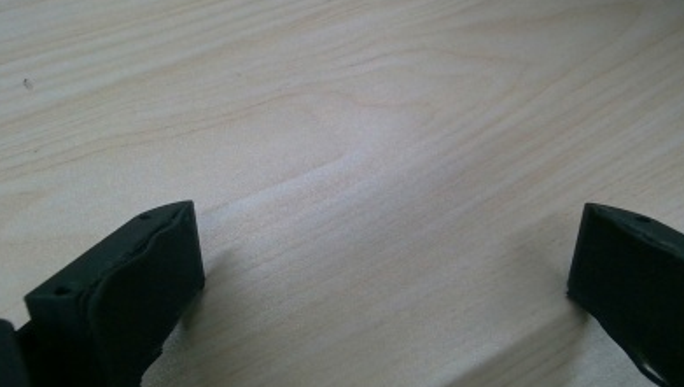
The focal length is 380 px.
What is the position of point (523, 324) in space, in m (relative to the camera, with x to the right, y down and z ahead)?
(0.044, 0.032, 0.090)

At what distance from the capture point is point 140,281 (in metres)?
0.065

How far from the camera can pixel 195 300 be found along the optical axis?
96 mm

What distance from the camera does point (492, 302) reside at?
93 millimetres

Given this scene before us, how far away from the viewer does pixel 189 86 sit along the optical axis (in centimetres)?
12.7

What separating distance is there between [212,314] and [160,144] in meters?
0.056

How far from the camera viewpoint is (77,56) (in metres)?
0.135

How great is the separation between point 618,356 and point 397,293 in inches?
2.09

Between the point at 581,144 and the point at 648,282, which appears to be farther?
the point at 581,144

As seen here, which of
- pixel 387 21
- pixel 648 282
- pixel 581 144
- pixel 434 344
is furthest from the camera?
pixel 387 21

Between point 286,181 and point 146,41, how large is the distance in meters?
0.079

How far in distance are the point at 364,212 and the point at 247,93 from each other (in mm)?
57

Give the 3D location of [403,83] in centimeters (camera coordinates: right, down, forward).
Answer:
(2.0, -3.6, 12.5)

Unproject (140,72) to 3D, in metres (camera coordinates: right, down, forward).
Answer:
(-0.068, -0.041, 0.131)

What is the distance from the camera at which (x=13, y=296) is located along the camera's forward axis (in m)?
0.098

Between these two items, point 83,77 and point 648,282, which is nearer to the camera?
point 648,282

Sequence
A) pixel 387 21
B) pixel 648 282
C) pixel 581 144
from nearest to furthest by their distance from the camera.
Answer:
pixel 648 282 < pixel 581 144 < pixel 387 21

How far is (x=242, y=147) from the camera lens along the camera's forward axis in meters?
0.116

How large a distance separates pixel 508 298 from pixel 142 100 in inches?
4.90

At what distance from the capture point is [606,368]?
0.085m

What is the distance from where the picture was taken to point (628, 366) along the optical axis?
0.085m

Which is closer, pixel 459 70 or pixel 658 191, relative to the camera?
pixel 658 191
